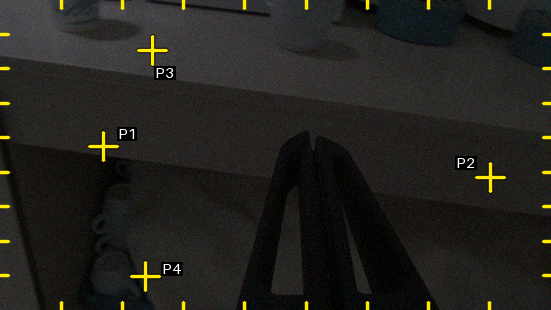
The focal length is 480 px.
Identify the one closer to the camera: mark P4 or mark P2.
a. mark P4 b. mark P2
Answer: b
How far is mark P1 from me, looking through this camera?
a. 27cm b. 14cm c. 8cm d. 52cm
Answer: d
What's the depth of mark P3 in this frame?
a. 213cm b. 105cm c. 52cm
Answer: c
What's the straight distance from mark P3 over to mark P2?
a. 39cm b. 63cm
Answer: a
